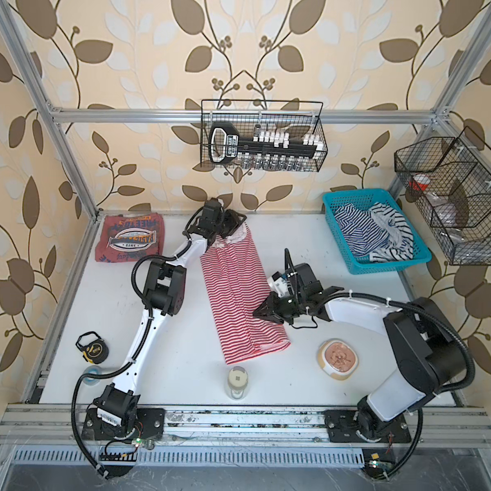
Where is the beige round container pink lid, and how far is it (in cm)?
(338, 359), 83.5 cm
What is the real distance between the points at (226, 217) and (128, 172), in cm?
40.4
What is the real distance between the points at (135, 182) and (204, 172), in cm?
27.0
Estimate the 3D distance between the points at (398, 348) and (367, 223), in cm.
74.0
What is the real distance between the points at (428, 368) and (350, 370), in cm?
39.0
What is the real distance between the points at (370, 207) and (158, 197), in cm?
84.0
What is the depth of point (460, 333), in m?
0.865
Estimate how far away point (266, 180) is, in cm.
114.1
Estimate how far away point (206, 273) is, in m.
1.041
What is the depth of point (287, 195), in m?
1.208
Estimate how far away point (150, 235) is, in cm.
112.0
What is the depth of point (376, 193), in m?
1.167
